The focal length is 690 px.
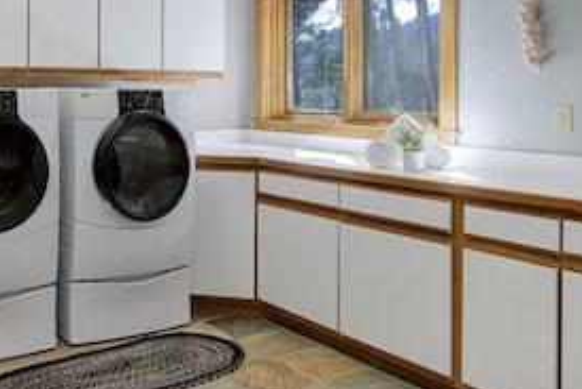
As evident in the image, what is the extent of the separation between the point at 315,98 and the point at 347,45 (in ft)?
1.51

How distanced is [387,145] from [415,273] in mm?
618

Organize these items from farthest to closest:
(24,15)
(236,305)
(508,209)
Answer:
(236,305), (24,15), (508,209)

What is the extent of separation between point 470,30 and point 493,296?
4.24 feet

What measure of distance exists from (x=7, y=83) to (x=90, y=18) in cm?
60

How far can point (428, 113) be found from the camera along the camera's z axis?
3.67m

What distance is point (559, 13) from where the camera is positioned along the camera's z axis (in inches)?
119

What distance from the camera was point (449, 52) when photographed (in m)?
3.45

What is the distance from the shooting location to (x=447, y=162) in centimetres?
333

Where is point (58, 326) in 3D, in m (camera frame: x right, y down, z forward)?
(-1.15, 0.65, 3.35)

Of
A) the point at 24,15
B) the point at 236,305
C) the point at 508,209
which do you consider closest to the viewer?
the point at 508,209

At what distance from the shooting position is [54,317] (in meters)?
3.22

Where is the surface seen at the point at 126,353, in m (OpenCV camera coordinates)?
(-0.77, 0.73, 3.23)

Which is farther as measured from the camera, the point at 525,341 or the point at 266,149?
the point at 266,149

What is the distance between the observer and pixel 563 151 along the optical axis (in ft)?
10.1

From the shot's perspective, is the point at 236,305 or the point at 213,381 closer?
the point at 213,381

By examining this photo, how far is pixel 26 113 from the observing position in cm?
297

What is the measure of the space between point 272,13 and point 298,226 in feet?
5.45

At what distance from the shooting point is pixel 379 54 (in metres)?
3.90

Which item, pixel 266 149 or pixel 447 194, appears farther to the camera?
pixel 266 149

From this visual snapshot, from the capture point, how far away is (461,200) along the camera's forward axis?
9.15 feet

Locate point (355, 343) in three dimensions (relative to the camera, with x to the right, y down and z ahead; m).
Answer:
(0.26, 0.65, 3.29)

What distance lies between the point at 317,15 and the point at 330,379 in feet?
7.17
